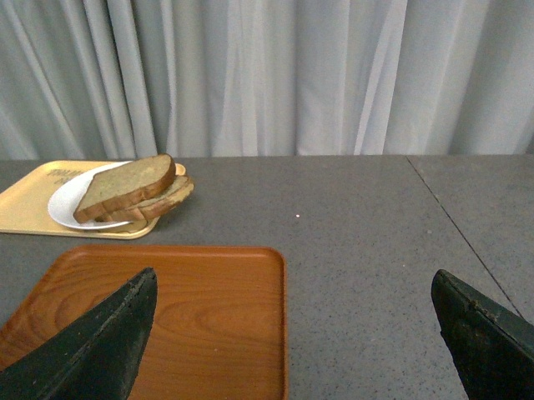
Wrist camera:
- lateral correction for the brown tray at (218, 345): Left
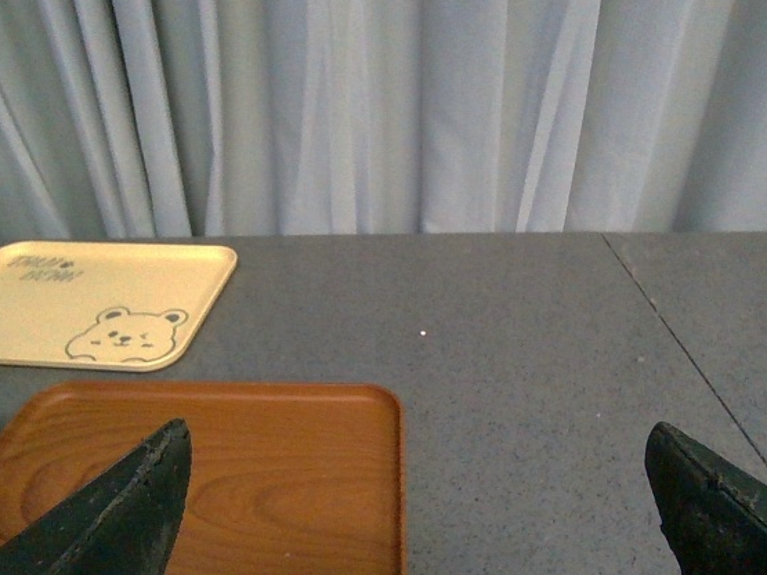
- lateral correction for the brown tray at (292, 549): Left
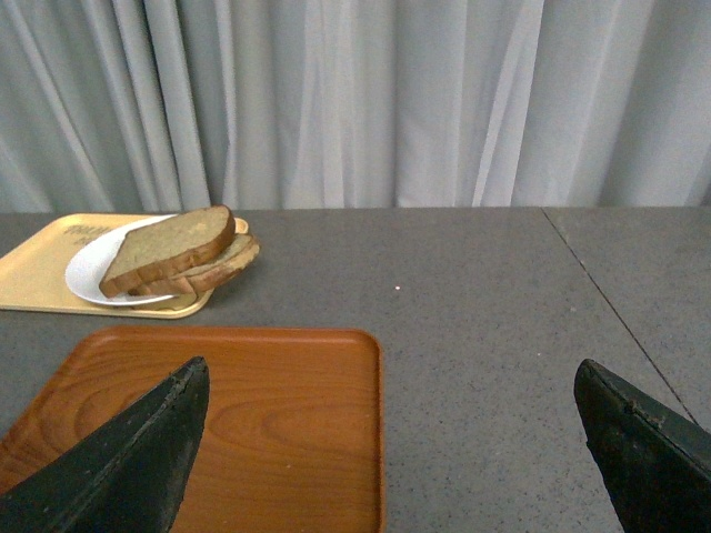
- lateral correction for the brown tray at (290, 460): Left
